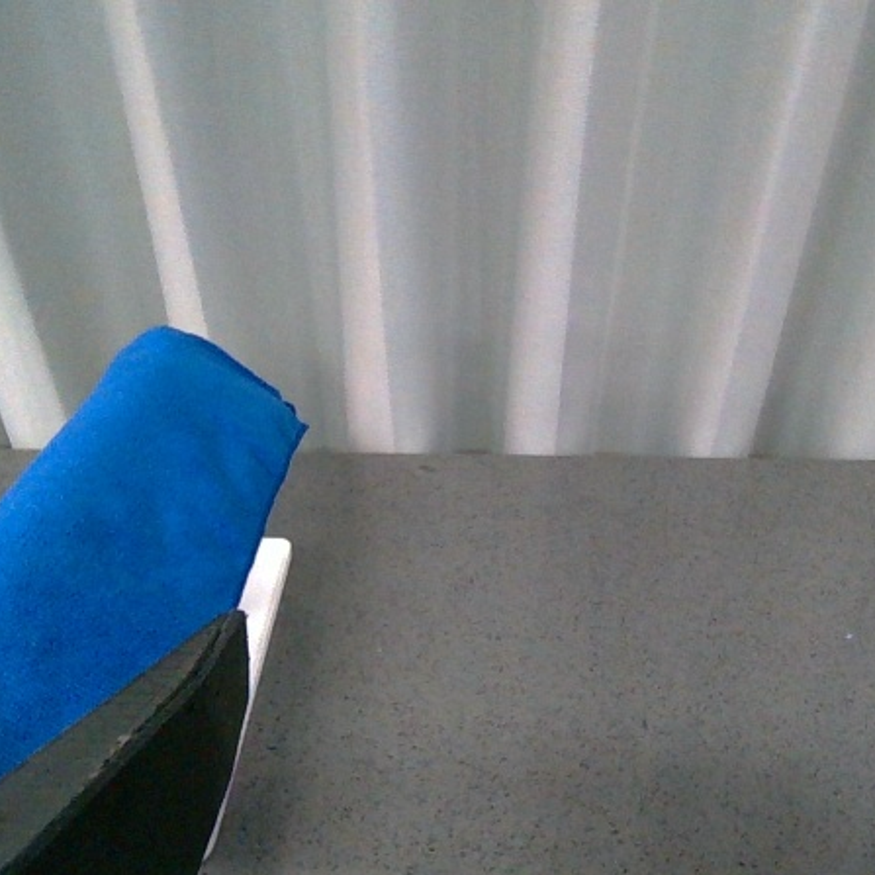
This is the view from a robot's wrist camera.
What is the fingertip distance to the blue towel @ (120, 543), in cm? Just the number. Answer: 27.9
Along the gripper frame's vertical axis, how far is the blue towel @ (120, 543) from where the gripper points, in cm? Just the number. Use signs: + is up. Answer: -11.7
